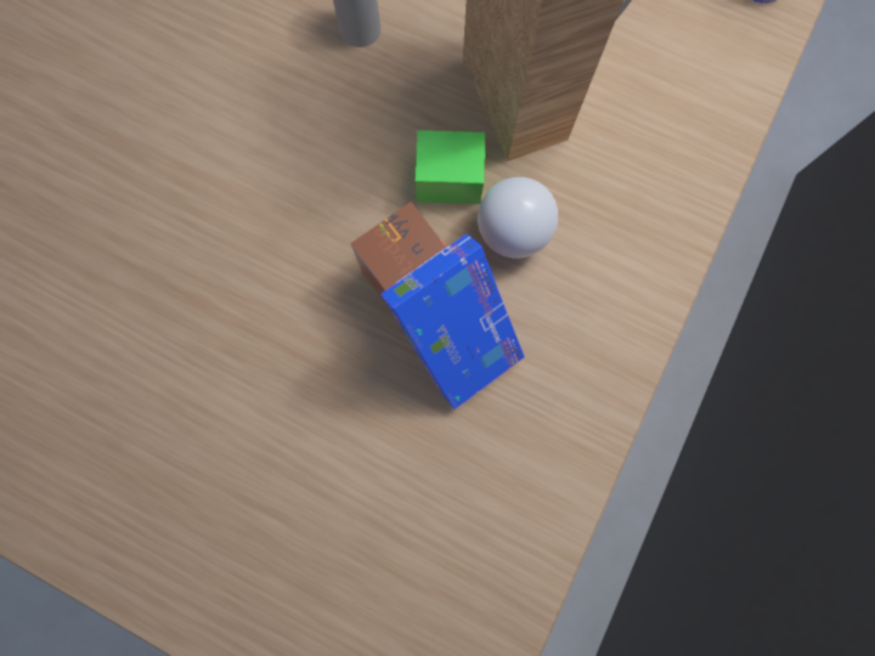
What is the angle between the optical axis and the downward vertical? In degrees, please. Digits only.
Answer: 13
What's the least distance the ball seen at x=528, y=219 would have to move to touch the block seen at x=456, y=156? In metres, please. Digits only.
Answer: 0.006
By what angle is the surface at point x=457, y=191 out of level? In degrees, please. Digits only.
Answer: 90
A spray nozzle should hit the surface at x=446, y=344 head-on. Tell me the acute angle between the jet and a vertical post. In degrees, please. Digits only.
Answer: 56
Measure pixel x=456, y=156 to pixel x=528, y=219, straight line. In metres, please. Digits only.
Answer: 0.088
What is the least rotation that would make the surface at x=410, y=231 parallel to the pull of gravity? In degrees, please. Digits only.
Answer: 90
